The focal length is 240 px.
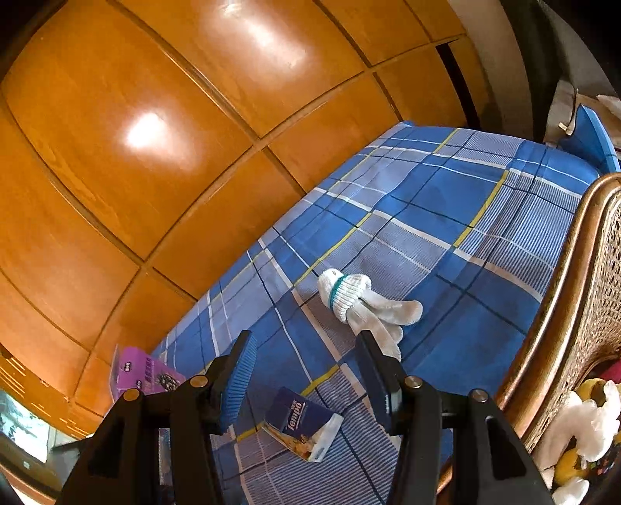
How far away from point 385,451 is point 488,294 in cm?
16.3

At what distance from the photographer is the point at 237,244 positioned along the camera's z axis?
0.548m

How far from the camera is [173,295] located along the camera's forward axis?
53.2 centimetres

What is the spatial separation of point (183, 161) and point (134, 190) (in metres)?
0.124

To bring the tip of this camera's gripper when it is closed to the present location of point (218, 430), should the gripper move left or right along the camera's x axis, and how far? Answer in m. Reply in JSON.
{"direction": "left", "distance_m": 0.029}

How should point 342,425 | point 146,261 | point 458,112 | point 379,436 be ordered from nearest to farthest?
point 379,436, point 342,425, point 146,261, point 458,112

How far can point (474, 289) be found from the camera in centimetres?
18.3

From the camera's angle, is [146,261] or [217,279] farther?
[217,279]

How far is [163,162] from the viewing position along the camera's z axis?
0.397 m

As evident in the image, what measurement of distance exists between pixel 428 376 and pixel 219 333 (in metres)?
0.347

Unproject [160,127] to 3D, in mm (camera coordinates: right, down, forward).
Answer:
(-301, -297, 360)

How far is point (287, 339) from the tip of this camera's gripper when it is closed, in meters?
0.178

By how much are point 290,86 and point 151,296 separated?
605 millimetres

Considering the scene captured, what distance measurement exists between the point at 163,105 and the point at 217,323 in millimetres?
468

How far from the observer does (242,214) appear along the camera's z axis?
522 millimetres

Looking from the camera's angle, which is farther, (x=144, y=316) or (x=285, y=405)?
(x=144, y=316)

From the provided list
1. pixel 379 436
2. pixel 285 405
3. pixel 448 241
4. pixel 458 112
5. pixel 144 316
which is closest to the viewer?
pixel 379 436

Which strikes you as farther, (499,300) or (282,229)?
(282,229)

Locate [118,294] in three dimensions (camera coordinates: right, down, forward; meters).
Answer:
(-0.470, 0.058, 0.464)

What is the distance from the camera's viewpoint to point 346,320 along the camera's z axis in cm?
23.8

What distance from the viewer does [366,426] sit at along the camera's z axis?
169 millimetres

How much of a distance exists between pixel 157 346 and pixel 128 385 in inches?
13.75

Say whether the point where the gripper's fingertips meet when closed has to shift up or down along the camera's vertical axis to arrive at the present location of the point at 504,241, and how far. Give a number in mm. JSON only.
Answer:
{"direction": "up", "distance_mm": 68}

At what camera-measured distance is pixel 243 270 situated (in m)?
0.482

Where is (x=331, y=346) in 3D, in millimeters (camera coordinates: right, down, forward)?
(29, 82, 252)

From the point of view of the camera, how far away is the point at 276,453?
195 millimetres

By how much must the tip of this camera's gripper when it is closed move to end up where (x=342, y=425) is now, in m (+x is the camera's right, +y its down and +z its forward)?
(0.033, 0.103, 0.053)
